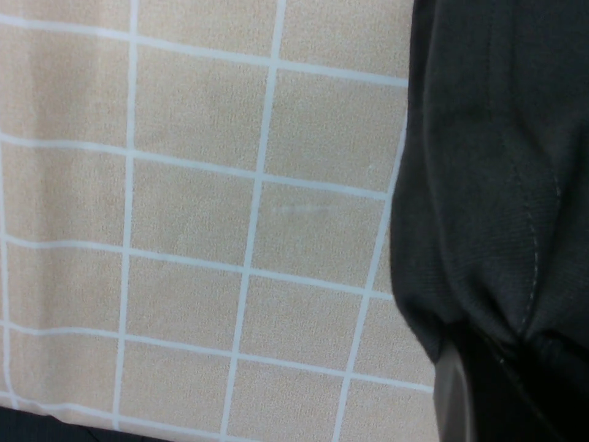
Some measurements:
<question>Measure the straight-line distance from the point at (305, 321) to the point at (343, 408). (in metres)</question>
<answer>It comes to 0.046 m.</answer>
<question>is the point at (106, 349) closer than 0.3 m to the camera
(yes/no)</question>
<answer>Yes</answer>
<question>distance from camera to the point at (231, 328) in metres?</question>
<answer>Estimated at 0.227 m.</answer>
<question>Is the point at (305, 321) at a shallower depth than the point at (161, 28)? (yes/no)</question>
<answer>No</answer>
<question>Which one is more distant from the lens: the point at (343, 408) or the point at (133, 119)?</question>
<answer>The point at (343, 408) is more distant.</answer>
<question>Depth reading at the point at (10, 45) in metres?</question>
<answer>The camera is 0.187 m from the point at (10, 45).</answer>
